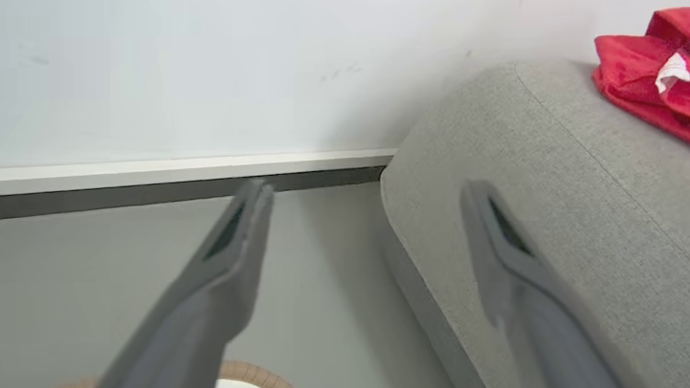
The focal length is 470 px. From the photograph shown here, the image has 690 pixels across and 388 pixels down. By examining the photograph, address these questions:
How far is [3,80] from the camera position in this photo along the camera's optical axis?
0.38 m

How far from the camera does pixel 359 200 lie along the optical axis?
0.74 meters

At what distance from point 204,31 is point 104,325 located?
0.990 ft

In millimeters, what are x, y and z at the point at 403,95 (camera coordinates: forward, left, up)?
(644, -82, 139)

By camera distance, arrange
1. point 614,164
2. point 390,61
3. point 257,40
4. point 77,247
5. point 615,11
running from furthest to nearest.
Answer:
1. point 615,11
2. point 390,61
3. point 77,247
4. point 257,40
5. point 614,164

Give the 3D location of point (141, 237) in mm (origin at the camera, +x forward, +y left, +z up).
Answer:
(544, 233, -49)

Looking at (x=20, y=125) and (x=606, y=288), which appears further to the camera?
(x=20, y=125)

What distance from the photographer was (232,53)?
0.46 m

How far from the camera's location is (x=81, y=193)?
51.6 centimetres

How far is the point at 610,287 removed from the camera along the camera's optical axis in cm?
36.9

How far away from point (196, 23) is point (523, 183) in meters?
0.33

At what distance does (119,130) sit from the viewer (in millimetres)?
475

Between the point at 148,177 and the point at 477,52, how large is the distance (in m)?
0.46

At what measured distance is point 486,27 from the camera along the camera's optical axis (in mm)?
603

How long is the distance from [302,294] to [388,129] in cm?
27.2

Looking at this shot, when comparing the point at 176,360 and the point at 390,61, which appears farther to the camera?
the point at 390,61

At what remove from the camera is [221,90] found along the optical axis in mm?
492

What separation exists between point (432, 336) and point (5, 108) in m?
0.49

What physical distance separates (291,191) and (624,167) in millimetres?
437

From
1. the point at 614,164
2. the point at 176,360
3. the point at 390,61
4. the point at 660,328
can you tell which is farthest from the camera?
the point at 390,61

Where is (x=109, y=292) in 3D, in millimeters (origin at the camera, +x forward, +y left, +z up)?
(490, 241, -101)

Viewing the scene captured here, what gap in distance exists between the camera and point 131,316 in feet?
1.59

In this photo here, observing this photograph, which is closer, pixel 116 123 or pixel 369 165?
pixel 116 123
